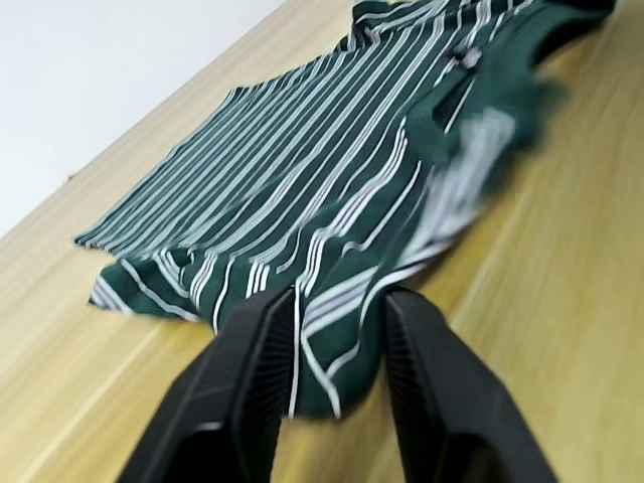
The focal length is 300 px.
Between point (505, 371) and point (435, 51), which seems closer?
point (505, 371)

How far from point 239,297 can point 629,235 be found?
6.01 inches

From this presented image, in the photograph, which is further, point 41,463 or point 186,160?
point 186,160

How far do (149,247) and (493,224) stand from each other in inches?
10.23

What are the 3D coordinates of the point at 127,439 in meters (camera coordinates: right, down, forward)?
(-0.093, 0.082, 0.141)

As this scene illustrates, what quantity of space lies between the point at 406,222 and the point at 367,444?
0.287 feet

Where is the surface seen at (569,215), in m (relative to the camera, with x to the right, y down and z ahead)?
(0.093, -0.018, 0.118)

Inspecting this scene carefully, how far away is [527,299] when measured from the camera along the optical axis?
10.5 cm

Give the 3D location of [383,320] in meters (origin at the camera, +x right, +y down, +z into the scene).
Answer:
(0.016, 0.017, 0.086)

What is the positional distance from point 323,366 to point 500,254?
0.082 m

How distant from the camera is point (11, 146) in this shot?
60.5 centimetres

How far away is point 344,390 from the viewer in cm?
9.0

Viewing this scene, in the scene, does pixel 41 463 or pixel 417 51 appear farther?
pixel 417 51

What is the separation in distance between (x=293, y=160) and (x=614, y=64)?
199 millimetres

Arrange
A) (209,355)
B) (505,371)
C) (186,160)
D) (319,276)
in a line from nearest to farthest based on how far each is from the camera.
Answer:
1. (209,355)
2. (505,371)
3. (319,276)
4. (186,160)

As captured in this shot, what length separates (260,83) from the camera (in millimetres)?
447

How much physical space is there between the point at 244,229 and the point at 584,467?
7.36 inches

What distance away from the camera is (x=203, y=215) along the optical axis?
25.4 cm

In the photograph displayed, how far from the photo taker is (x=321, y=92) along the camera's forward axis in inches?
11.88

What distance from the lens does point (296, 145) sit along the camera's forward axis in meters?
0.254

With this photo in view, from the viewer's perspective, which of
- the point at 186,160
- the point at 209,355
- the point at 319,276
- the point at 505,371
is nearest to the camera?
the point at 209,355

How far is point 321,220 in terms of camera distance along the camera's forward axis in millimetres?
150

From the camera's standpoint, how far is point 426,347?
0.213 ft
